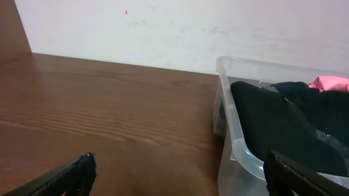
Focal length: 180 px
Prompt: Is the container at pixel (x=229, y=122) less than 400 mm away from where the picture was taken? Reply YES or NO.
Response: YES

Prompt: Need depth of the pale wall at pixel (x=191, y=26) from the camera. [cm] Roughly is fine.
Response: 54 cm

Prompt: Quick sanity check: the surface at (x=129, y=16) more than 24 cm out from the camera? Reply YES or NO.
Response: YES

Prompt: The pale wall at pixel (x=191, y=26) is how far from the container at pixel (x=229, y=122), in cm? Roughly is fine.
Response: 44 cm

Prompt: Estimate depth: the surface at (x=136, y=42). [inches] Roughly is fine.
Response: 23 in

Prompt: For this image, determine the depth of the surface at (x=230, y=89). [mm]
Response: 230 mm

